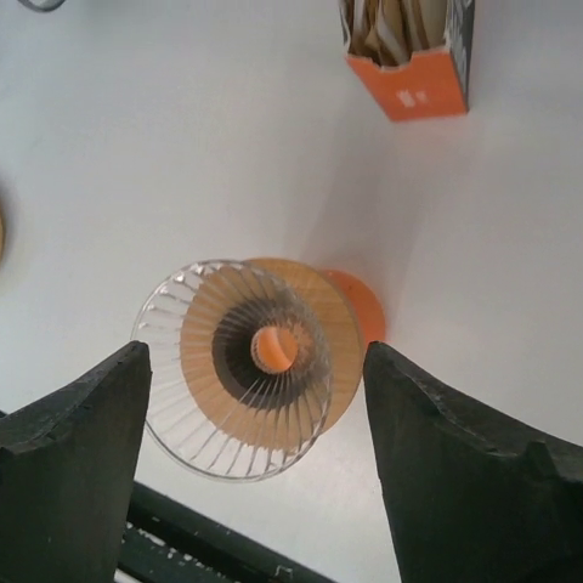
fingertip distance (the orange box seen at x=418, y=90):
22.0 centimetres
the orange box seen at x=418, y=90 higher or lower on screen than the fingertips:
higher
